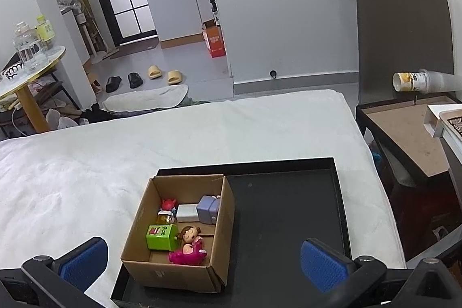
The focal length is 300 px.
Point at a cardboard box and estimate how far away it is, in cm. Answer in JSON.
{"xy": [150, 268], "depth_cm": 40.4}
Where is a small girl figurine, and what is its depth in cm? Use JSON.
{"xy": [193, 253], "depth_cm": 45.3}
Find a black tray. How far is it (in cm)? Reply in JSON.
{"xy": [290, 202], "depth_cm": 54.0}
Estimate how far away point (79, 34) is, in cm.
261.8
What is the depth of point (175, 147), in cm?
75.6
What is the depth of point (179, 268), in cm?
39.0
